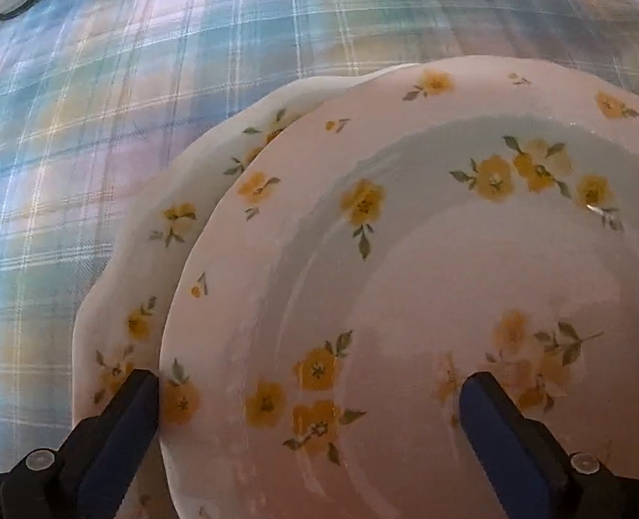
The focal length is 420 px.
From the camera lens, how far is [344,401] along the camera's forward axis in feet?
0.368

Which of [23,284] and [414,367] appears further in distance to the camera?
[23,284]

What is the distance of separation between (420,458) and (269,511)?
45mm

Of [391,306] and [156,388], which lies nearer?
[156,388]

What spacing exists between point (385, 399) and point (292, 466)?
0.107ft

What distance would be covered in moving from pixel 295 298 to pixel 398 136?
0.053m

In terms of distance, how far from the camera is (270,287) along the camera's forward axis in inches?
4.08

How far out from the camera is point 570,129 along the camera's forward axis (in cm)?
10.9

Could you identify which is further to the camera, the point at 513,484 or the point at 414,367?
the point at 414,367

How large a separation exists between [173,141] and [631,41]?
0.272 m

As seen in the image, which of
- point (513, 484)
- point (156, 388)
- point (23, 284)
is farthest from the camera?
point (23, 284)

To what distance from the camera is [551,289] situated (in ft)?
0.392

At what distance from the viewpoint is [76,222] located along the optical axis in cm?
16.8

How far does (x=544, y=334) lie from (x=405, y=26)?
0.163 meters

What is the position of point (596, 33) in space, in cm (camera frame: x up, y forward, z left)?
(13.4, 18.4, -16.6)

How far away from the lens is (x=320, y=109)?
0.121m

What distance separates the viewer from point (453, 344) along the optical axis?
0.119m

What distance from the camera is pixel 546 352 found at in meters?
0.116

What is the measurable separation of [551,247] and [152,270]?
0.126m

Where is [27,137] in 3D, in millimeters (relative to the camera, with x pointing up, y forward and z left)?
(69, 190, 165)

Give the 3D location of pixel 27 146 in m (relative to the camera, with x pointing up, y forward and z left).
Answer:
(0.063, 0.188, 0.161)

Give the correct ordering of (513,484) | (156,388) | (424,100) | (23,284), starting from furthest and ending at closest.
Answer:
(23,284)
(424,100)
(156,388)
(513,484)

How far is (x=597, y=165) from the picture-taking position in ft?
0.359
